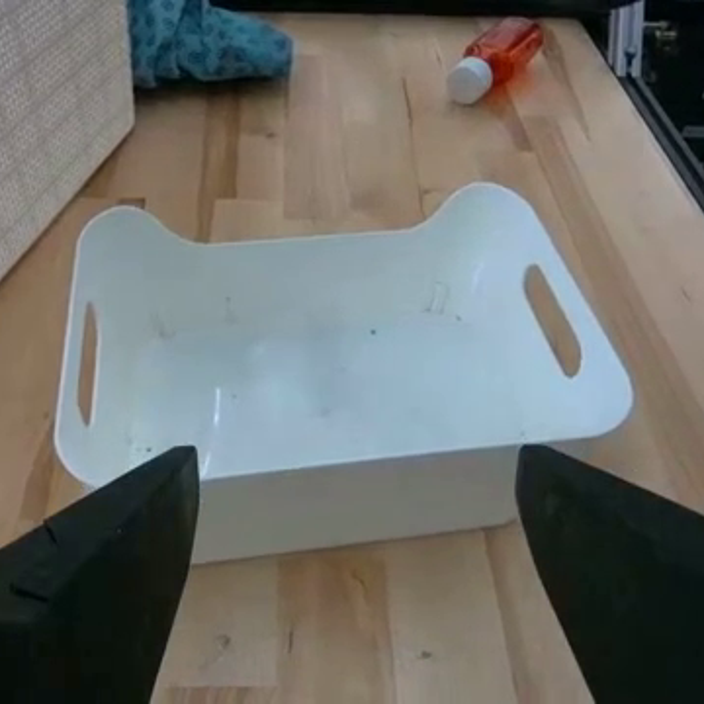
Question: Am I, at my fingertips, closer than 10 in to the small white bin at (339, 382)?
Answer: yes

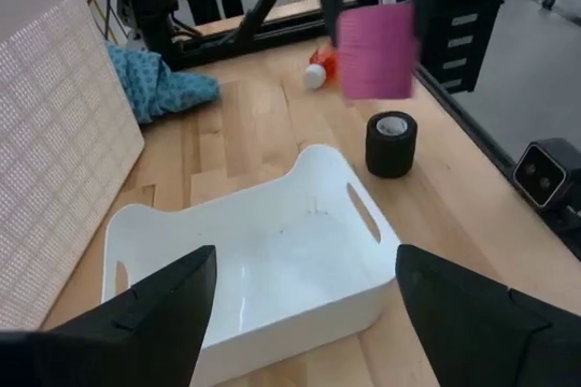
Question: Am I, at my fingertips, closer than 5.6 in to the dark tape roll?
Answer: no

